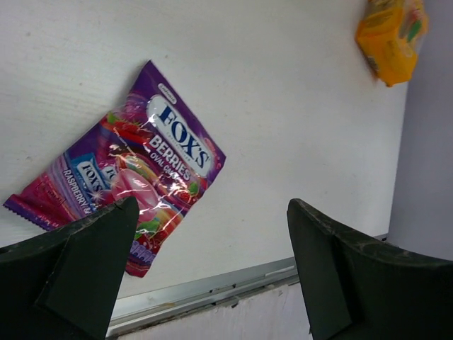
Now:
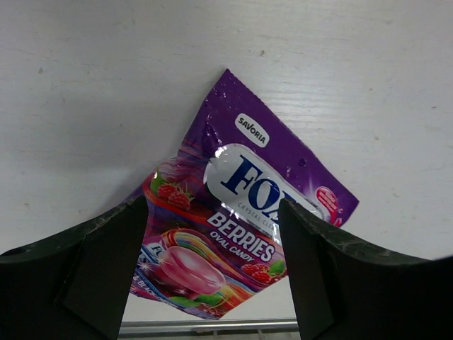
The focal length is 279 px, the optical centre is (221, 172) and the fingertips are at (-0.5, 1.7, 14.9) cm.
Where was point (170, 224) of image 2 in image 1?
[122, 148]
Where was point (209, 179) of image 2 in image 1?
[150, 112]
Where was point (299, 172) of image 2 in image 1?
[194, 125]
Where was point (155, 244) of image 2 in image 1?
[109, 168]
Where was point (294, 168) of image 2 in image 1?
[191, 122]
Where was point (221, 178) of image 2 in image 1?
[156, 112]
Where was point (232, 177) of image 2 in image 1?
[162, 113]
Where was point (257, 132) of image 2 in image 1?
[170, 95]
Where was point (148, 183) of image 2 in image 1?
[105, 119]
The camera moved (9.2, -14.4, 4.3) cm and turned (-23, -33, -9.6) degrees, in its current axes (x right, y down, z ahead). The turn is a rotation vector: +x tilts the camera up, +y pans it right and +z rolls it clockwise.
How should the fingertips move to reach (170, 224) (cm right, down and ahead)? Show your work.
Match in image 1: (122, 148)
Lens distortion: small
Without the rotation = (122, 148) rotated by (23, 33, 9.6) degrees = (304, 20)
Parallax in y = 20 - 224 = -204 px
Pixels from centre = 20 - 172 = -152 px
Depth = (focal length · move down - pixels from centre · move ahead) / parallax = (279 · (-14.4) - (-152) · 4.3) / (-204) = (-4017.6 - (-653.6)) / (-204) = -3364 / (-204) = 16.5 cm
Right of the camera = (x - centre x) · depth / focal length = (170 - 221) · 16.5 / 279 = -3.0 cm
Down from the camera = (y - centre y) · depth / focal length = (224 - 172) · 16.5 / 279 = 3.1 cm
From the fingertips = (right, down, depth) - fingertips = (-3.0, 3.1, 16.5) - (-0.5, 1.7, 14.9) = (-2.5, 1.4, 1.6) cm
If I closed now, would that point be between the fingertips? no
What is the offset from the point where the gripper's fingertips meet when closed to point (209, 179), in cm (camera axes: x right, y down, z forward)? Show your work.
Match in image 1: (150, 112)
Lens distortion: small
Without the rotation = (150, 112) rotated by (23, 33, 9.6) degrees = (346, -31)
Parallax in y = -31 - 179 = -210 px
Pixels from centre = -31 - 172 = -203 px
Depth = (focal length · move down - pixels from centre · move ahead) / parallax = (279 · (-14.4) - (-203) · 4.3) / (-210) = (-4017.6 - (-872.9)) / (-210) = -3144.7 / (-210) = 15.0 cm
Right of the camera = (x - centre x) · depth / focal length = (209 - 221) · 15.0 / 279 = -0.6 cm
Down from the camera = (y - centre y) · depth / focal length = (179 - 172) · 15.0 / 279 = 0.4 cm
From the fingertips = (right, down, depth) - fingertips = (-0.6, 0.4, 15.0) - (-0.5, 1.7, 14.9) = (-0.1, -1.3, 0.1) cm
If I closed now, would that point be between the fingertips? maybe
